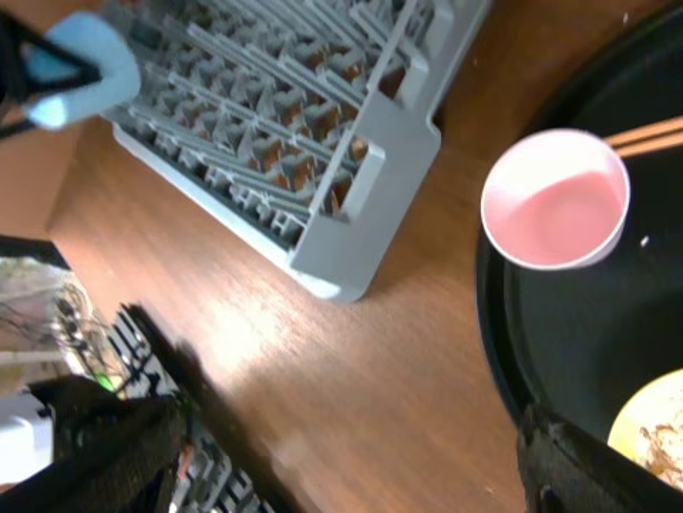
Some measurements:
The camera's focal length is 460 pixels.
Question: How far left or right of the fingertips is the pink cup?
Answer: 5.0 inches to the right.

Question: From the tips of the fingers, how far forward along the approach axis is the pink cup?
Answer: 7.9 inches.

